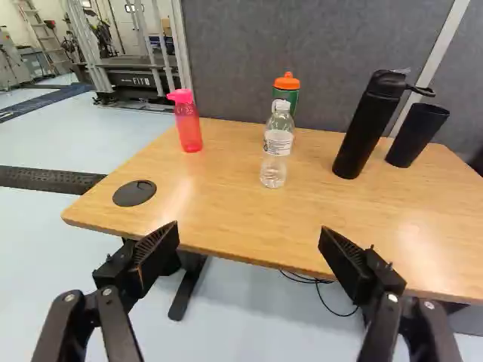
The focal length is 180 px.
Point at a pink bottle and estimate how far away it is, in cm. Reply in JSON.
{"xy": [189, 121], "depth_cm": 52.0}
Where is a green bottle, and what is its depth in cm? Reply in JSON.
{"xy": [286, 93], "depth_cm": 47.8}
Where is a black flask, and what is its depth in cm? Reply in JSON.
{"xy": [368, 124], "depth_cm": 40.6}
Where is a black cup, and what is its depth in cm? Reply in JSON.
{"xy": [416, 136], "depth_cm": 48.2}
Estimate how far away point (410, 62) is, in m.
0.574
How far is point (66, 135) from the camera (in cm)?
222.4
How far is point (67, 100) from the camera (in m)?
3.325
